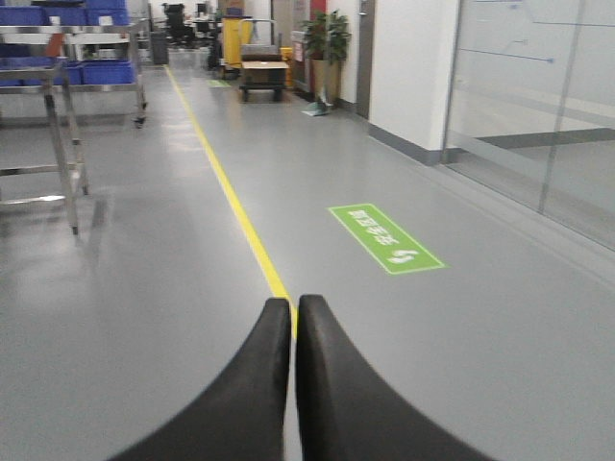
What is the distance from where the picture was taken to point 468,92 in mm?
3081

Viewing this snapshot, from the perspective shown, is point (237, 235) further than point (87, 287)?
Yes

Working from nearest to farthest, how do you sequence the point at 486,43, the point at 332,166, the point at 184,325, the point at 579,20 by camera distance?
the point at 184,325, the point at 579,20, the point at 486,43, the point at 332,166

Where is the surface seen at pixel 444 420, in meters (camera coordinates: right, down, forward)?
(0.390, 0.563, 1.279)

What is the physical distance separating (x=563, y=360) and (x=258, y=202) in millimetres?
1685

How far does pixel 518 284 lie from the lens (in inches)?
76.05

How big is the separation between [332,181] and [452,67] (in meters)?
1.128

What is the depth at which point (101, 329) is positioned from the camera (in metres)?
1.622

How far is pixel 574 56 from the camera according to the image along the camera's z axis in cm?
233.9

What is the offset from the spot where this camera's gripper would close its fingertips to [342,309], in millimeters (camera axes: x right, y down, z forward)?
(164, 338, 1624)

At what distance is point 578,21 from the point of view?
2285 mm

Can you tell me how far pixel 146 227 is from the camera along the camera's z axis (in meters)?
2.389

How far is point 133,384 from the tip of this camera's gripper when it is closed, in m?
1.437

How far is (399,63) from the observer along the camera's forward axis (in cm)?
361.4

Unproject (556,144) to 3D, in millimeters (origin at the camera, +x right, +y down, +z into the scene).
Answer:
(1339, -336, 2485)

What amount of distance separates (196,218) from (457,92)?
1920 mm

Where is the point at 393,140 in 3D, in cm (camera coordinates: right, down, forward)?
(76.3, -54.9, 379.9)

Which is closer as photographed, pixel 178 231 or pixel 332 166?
pixel 178 231

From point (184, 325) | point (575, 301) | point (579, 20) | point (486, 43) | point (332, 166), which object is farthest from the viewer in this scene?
point (332, 166)

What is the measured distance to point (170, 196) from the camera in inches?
109.37

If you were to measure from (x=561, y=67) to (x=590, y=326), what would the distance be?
4.476 ft

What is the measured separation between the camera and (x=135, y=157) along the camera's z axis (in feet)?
11.394

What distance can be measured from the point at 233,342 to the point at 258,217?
101.7 cm

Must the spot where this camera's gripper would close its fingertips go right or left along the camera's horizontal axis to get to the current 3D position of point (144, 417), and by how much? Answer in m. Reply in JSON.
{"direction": "left", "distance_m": 0.410}

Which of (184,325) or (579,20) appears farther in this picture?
(579,20)

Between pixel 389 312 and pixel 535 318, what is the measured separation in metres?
0.520

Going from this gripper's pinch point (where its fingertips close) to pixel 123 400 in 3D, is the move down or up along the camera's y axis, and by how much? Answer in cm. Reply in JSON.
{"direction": "down", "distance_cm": 50.2}
